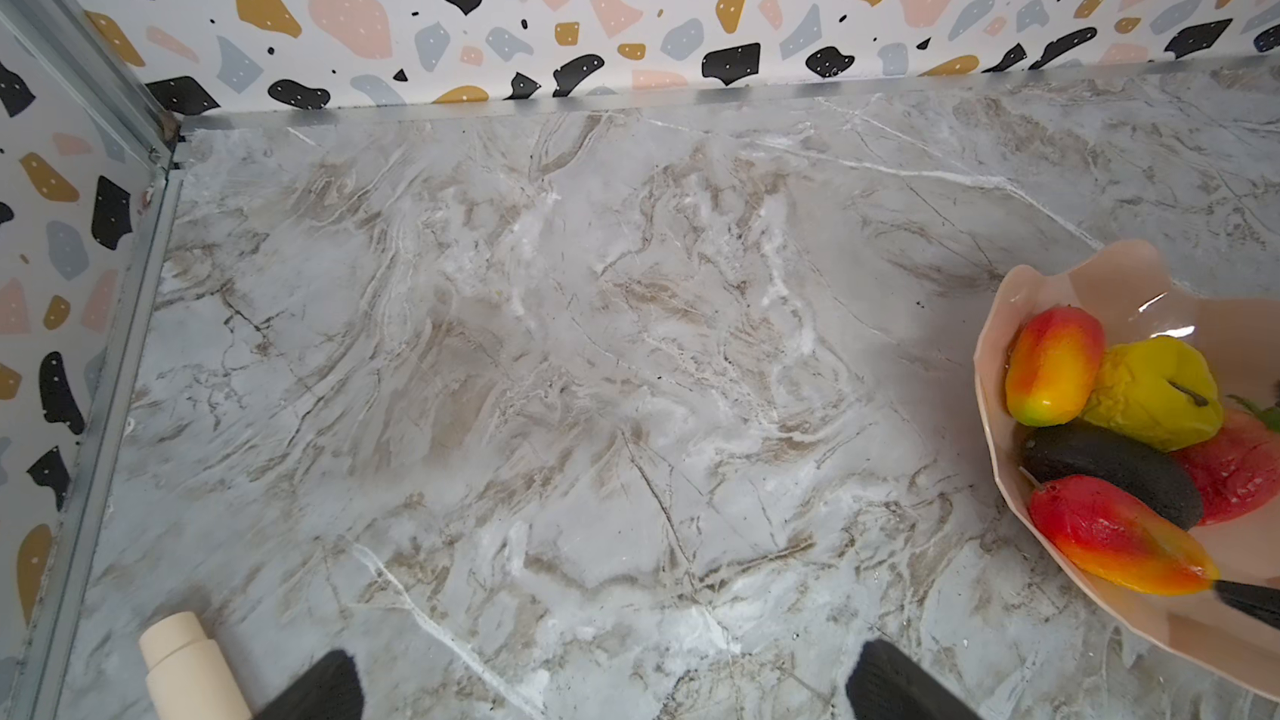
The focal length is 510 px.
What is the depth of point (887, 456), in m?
0.34
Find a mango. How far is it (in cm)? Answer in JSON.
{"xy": [1055, 357], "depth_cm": 30.7}
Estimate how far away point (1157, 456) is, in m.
0.30
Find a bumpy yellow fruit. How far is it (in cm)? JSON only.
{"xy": [1155, 389], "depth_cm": 29.8}
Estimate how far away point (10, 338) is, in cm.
32.5
